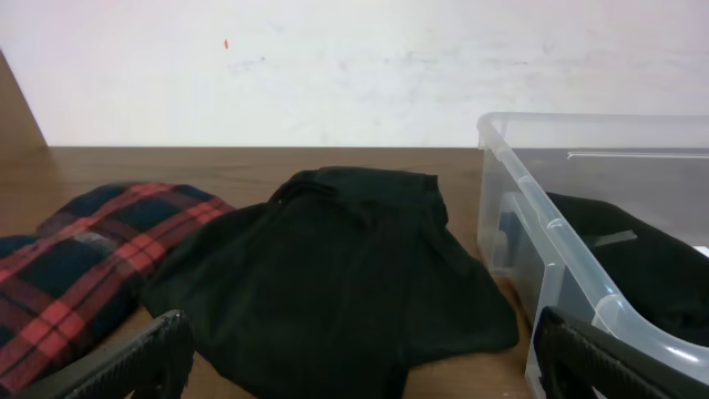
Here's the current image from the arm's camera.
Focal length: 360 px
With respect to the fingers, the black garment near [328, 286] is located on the left.
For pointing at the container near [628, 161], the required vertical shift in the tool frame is down.
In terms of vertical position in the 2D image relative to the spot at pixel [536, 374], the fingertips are further up.
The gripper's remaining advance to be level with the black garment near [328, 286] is 148 mm.
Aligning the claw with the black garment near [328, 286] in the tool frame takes 21 mm to the left and 108 mm down.
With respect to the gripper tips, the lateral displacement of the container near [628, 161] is 273 mm to the right.
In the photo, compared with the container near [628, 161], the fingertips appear lower.
